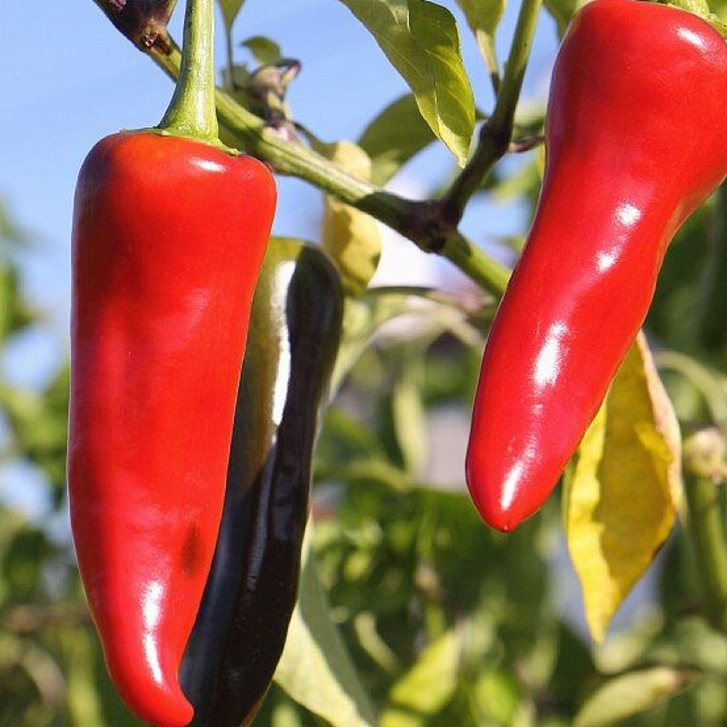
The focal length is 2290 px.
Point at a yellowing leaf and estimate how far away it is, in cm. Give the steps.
Position in the image: (622, 487)
Edge pixels: (596, 640), (642, 337)
Size in pixels = √((642 − 596)² + (640 − 337)²) = 306 px
Physical size ≈ 4.4 cm
Distance = focal length × physical size ÷ size in pixels = 2290 × 4.4 ÷ 306 = 32.9 cm
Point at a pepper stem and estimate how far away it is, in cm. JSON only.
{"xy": [195, 40], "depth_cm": 29.2}
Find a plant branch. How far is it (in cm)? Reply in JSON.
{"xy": [228, 109], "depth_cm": 31.6}
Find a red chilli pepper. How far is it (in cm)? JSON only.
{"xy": [161, 363], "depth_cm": 28.9}
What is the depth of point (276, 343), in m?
0.328
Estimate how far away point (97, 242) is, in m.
0.289
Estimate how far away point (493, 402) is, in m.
0.281
